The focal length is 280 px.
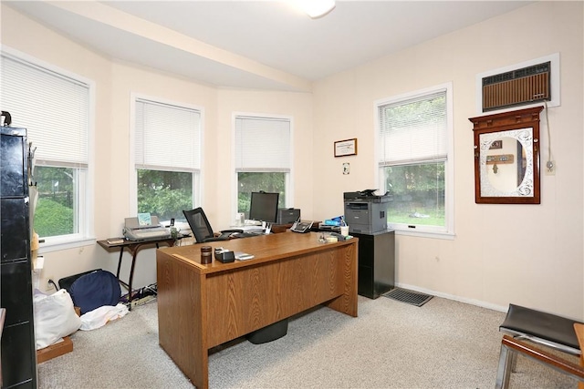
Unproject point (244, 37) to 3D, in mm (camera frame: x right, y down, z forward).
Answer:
(-547, -1793, 3248)

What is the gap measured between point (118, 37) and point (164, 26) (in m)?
0.47

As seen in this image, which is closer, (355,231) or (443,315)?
(443,315)

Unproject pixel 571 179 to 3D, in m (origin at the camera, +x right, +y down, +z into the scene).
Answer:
(2.47, -0.14, 2.51)

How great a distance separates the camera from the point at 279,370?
199cm

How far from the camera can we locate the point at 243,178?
4.34m

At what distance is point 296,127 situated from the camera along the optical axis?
4.52 metres

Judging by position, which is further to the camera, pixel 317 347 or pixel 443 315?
pixel 443 315

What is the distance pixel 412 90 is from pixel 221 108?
103 inches

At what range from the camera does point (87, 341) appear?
236 cm

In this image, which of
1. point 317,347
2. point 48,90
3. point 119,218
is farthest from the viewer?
point 119,218

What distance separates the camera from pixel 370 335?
8.07 ft

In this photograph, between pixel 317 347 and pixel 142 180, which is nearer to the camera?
pixel 317 347

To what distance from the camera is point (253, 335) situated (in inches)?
91.3

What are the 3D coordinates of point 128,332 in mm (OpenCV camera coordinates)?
(-1441, 1213, 2502)

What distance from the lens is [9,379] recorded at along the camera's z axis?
144cm

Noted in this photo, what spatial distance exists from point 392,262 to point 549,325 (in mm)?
1914

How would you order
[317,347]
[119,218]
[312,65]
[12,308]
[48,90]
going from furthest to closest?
[312,65] → [119,218] → [48,90] → [317,347] → [12,308]

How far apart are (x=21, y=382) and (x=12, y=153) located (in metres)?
1.18

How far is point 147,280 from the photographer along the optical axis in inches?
139

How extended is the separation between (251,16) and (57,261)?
3.08 meters

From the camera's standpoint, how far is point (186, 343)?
189 cm

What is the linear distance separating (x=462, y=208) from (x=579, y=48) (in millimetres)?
1693
